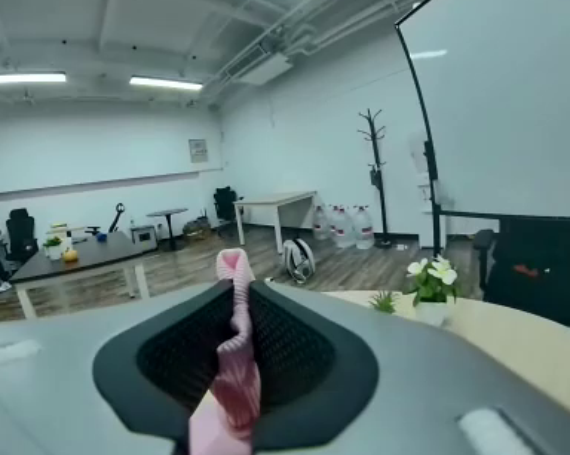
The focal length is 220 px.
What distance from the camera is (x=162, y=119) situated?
154.07 inches

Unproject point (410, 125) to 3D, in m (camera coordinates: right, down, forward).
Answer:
(1.531, -1.123, 2.363)

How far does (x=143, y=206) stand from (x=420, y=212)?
15.082 feet

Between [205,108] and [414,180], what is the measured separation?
463.3 centimetres

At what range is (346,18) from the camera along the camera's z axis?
1.95 meters

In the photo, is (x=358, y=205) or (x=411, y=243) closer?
(x=411, y=243)

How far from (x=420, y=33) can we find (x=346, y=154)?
241.3 cm

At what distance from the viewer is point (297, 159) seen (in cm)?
367.3

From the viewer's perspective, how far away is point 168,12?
1.75m

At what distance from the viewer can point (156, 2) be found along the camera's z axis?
1.52 metres

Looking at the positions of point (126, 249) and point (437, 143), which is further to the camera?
point (126, 249)

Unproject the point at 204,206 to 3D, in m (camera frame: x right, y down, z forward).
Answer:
(-1.838, -0.433, 4.910)

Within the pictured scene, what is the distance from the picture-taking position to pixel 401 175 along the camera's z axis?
8.591 ft

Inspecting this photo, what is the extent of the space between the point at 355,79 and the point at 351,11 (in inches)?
36.91

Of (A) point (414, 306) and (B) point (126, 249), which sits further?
(B) point (126, 249)

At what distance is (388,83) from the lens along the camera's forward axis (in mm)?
2363

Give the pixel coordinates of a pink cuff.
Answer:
[224,400]

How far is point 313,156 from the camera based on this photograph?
11.284 feet
